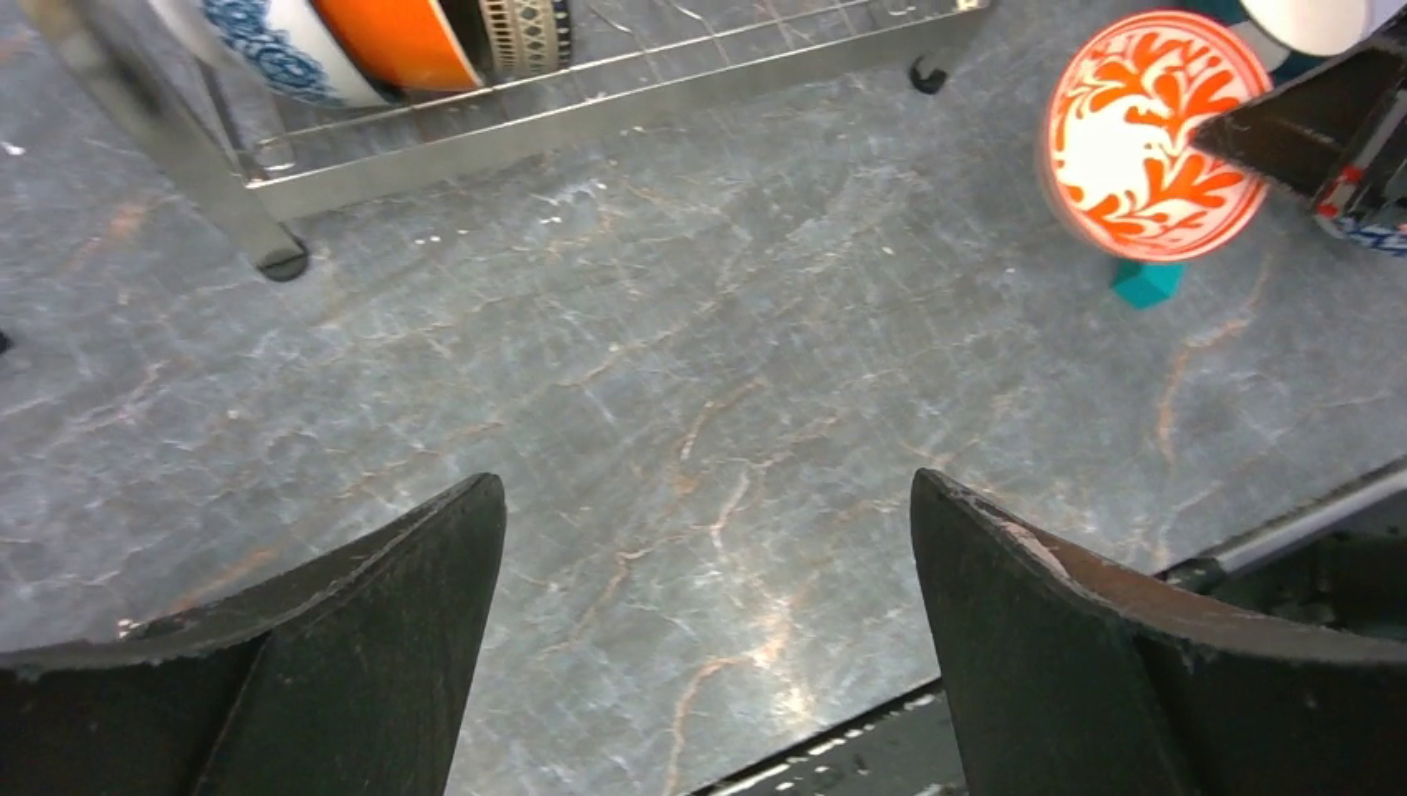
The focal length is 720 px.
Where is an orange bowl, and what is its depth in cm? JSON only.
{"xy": [412, 40], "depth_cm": 26.8}
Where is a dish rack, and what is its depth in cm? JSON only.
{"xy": [193, 120], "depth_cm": 23.4}
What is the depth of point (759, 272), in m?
0.392
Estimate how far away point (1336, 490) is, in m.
0.448
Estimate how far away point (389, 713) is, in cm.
9.5
